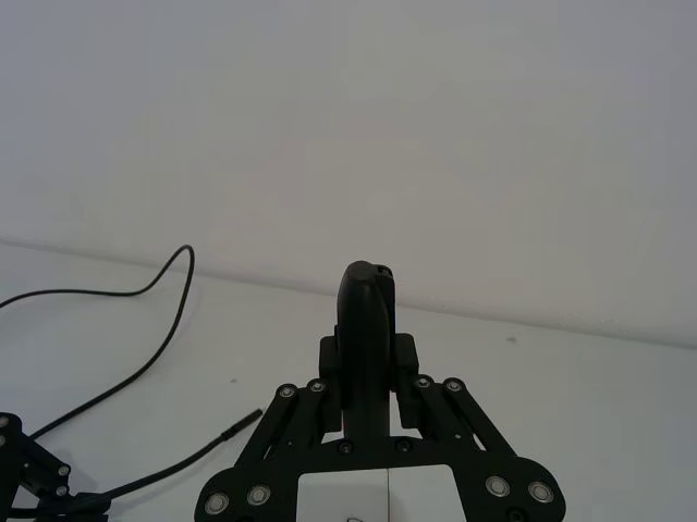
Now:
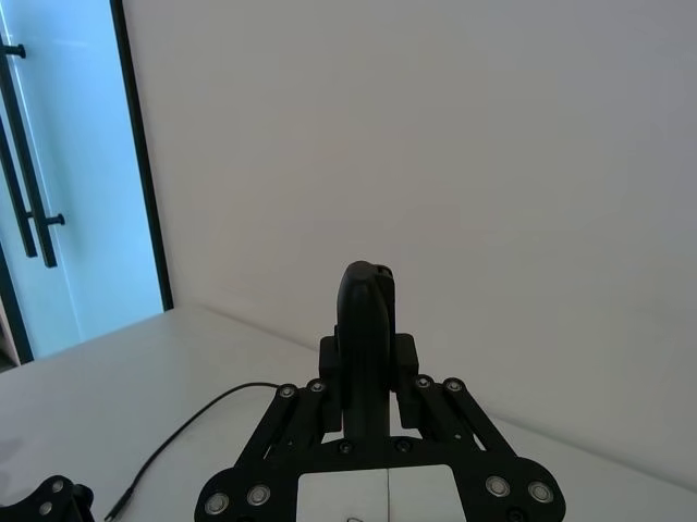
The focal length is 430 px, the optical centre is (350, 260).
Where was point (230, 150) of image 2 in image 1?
out of view
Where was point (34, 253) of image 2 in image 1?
out of view
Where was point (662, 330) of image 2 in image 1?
[457, 175]
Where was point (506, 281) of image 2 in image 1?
[325, 148]
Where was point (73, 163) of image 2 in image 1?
out of view
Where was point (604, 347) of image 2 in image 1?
[414, 200]
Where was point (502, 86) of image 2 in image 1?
out of view
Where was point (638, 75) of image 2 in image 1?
out of view
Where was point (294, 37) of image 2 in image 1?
out of view
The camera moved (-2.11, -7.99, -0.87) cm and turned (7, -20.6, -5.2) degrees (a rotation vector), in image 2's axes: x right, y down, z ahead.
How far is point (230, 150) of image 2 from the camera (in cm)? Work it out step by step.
In image 1: out of view, so can't triangulate
Depth ≈ 68.4 cm
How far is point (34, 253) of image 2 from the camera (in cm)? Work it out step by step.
In image 1: out of view, so can't triangulate
Depth ≈ 138.7 cm
